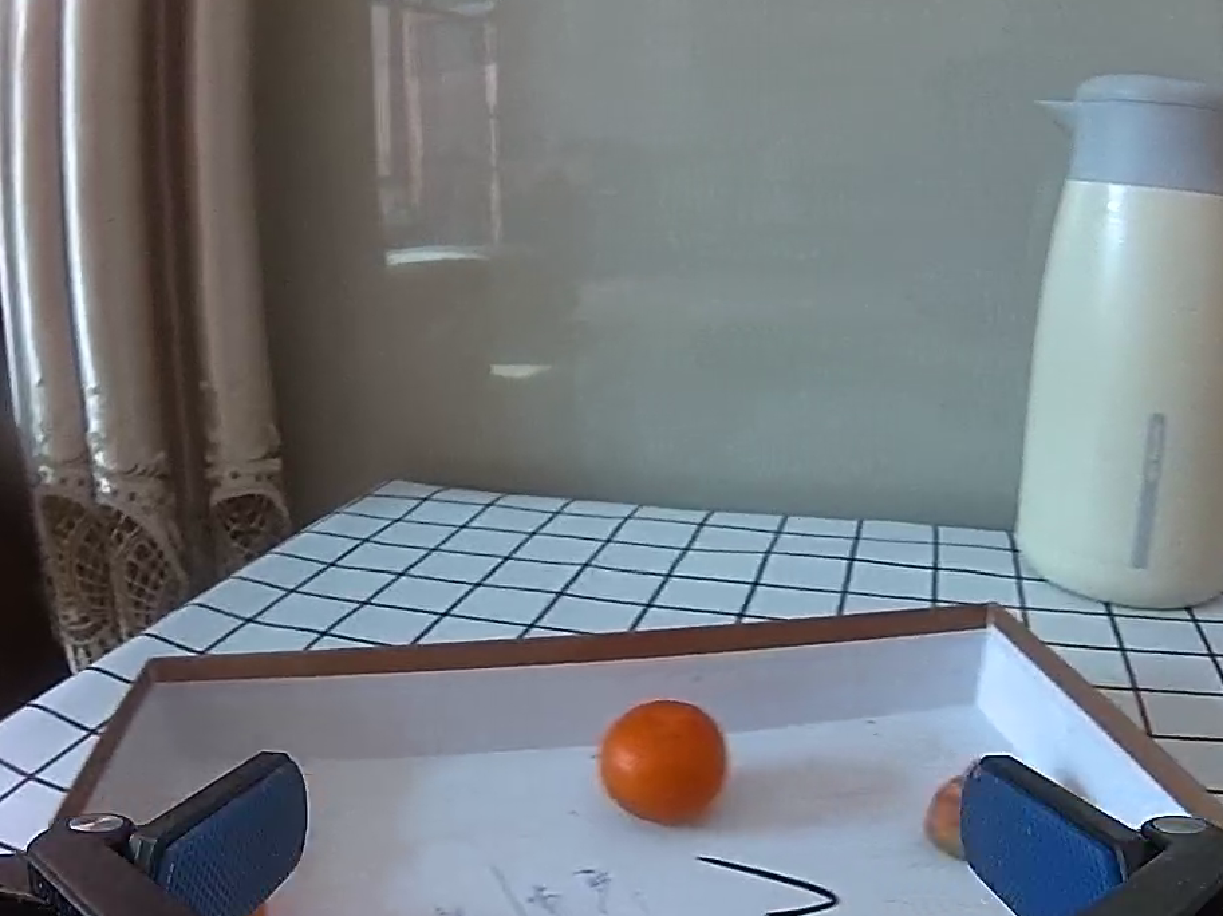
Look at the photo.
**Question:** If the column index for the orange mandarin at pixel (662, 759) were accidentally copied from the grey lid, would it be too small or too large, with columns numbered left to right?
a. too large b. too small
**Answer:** a

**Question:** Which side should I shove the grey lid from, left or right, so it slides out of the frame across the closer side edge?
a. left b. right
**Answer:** a

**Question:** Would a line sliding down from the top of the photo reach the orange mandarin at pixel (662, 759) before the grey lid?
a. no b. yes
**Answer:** a

